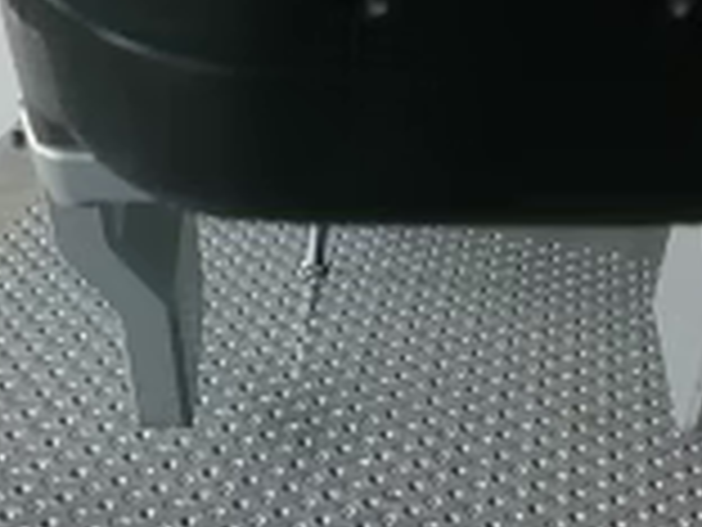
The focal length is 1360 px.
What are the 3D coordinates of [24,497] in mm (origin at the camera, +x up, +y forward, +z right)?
(-109, 630, -152)

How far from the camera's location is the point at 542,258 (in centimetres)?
91.4

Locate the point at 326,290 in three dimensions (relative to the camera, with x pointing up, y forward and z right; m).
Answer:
(-0.017, 0.842, -0.015)

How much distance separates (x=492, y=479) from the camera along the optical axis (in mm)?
686

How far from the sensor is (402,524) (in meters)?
0.65

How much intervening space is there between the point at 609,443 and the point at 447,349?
117 millimetres

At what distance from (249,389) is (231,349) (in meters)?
0.04

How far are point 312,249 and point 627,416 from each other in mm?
233

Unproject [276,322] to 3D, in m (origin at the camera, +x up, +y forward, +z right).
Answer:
(-0.034, 0.798, -0.043)

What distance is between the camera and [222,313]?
0.80 meters

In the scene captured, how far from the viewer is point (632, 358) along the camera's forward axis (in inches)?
31.88

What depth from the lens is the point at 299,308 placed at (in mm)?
815

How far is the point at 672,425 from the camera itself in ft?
2.45

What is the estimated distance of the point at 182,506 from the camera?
2.091ft

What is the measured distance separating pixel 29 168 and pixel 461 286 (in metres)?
0.31

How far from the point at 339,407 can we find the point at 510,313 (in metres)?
0.16

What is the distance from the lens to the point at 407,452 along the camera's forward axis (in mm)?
699
